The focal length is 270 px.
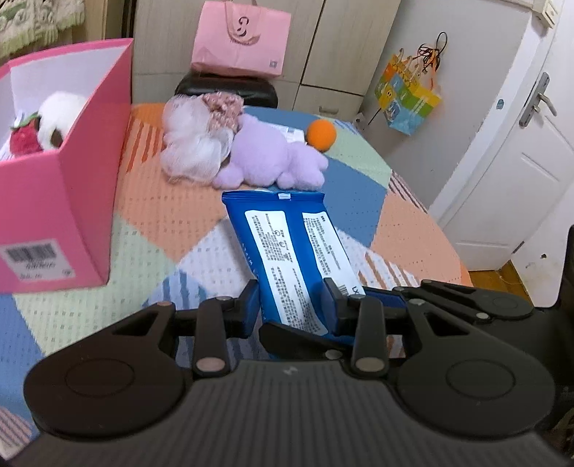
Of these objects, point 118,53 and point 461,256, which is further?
point 461,256

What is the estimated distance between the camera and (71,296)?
0.461 feet

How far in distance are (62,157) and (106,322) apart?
107mm

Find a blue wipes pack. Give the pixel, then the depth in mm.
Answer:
(285, 245), 165 mm

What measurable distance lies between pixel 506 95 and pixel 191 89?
0.97m

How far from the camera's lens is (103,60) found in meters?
0.23

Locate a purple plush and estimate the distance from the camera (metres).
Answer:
(268, 153), 0.254 metres

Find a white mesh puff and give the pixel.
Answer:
(191, 146)

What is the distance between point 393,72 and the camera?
818mm

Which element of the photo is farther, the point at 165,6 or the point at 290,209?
the point at 165,6

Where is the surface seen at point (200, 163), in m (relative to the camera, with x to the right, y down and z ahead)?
(-0.078, -0.062, 0.232)

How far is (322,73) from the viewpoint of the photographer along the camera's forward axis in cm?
101.1

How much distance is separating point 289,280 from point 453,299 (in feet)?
0.35

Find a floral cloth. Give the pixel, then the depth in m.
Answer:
[223, 106], 0.268 m

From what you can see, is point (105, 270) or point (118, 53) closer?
point (105, 270)

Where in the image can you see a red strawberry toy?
[23,139]

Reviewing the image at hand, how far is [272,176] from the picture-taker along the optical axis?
0.847 ft

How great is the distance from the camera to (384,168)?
1.205 ft

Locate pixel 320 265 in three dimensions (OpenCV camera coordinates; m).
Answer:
(0.020, 0.019, 0.165)

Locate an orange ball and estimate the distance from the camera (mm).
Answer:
(322, 132), 329 mm

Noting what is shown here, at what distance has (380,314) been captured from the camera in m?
0.09

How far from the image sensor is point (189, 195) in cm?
23.6

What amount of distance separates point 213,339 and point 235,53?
3.027 feet
